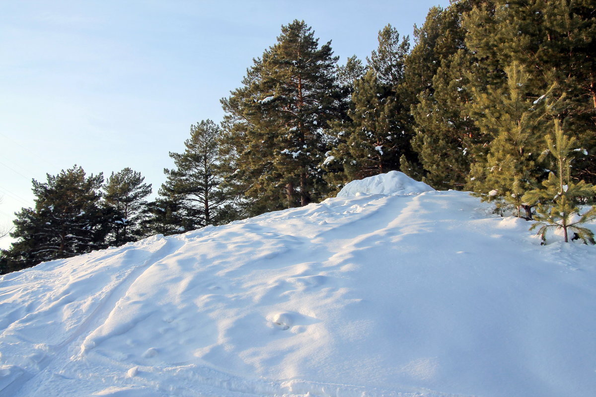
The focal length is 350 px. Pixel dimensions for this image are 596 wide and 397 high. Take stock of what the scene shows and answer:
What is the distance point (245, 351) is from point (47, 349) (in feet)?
7.55

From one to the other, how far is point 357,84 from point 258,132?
18.8 ft

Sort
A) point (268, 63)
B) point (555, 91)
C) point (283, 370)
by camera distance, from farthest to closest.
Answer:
1. point (268, 63)
2. point (555, 91)
3. point (283, 370)

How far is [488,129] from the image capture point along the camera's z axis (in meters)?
7.37

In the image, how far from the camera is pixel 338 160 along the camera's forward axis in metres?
17.5

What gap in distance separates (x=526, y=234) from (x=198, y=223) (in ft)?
67.6

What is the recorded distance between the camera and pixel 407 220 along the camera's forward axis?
7.01 meters

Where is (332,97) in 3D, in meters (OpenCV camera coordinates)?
(1.89, -5.56, 19.17)

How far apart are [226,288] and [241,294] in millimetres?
342

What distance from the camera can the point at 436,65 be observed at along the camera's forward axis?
16969 mm

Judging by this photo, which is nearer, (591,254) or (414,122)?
(591,254)

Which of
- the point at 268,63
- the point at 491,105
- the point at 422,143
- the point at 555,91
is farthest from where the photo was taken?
the point at 268,63

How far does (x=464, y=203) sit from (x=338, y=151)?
9765mm

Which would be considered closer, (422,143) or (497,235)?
(497,235)

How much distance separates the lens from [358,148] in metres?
16.8

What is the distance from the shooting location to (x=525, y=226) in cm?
608

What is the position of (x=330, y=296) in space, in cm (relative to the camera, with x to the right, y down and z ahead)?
(39, 118, 425)

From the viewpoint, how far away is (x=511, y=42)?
10.9m

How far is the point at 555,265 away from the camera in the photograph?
189 inches

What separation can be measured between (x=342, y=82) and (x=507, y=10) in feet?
37.3

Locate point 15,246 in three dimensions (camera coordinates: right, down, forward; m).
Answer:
(-16.60, 2.82, 20.61)

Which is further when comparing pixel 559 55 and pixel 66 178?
pixel 66 178

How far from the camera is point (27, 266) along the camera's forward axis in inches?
825
